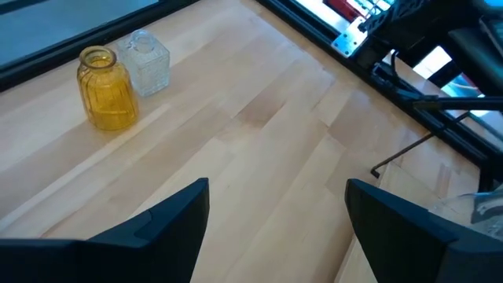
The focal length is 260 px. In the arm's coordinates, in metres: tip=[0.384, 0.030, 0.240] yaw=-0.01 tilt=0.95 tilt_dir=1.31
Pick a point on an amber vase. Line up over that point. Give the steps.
Amber vase: at (107, 93)
Where the gripper would land: (197, 261)
Error right in the image ≈ -0.137 m
Error up in the image ≈ 0.170 m
Image right, in the arm's axes = (cos(yaw), sin(yaw)) = (cos(-0.01), sin(-0.01)) = (1.000, -0.010)
Image up, in the arm's axes = (-sin(yaw), cos(yaw)) = (0.010, 1.000)
Move = error right × image right + error up × image up = -0.137 × (1.000, -0.010) + 0.170 × (0.010, 1.000) = (-0.135, 0.171) m
New position = tip + move = (0.384, 0.030) + (-0.135, 0.171) = (0.249, 0.201) m
Length of the move = √((-0.135)² + 0.171²) = 0.218 m
Lined up already (within 0.02 m)? 0.218 ≥ 0.02, so no
